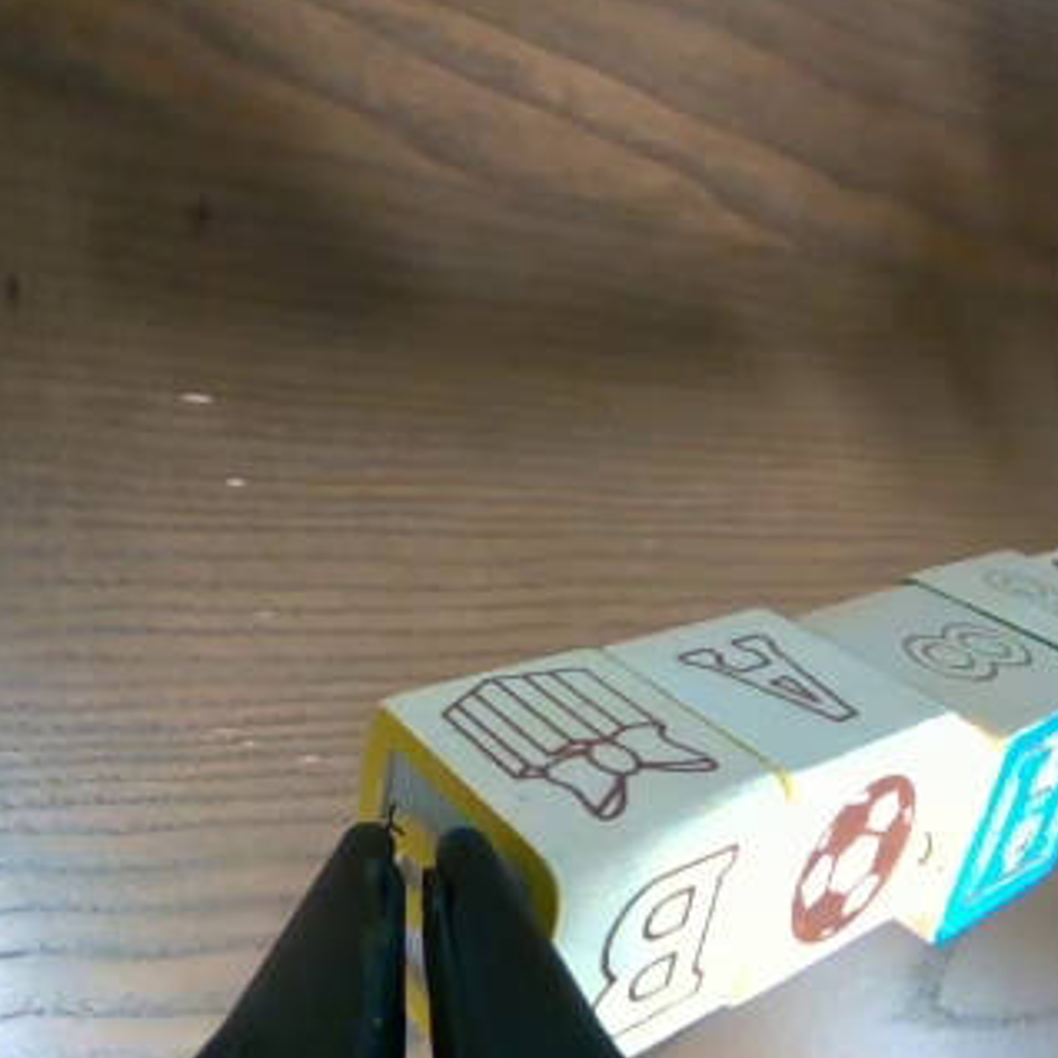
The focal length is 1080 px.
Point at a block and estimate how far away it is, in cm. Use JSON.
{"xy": [540, 750], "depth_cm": 10.2}
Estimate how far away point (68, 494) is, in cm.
19.8
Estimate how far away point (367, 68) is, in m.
0.226
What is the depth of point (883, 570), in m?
0.312
